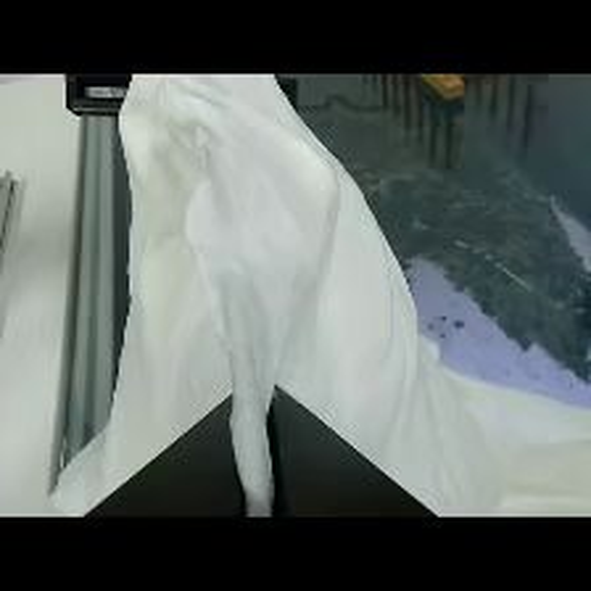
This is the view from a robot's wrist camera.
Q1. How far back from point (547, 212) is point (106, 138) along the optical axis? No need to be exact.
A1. 28 cm.

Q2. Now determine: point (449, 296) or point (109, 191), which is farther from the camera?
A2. Point (109, 191).

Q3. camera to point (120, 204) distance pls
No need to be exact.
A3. 69 cm.

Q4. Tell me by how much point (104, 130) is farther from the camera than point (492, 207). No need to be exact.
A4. 28 cm.

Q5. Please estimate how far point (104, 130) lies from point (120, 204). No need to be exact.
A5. 18 cm.

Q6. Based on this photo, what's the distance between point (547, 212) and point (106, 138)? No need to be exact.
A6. 55 cm.

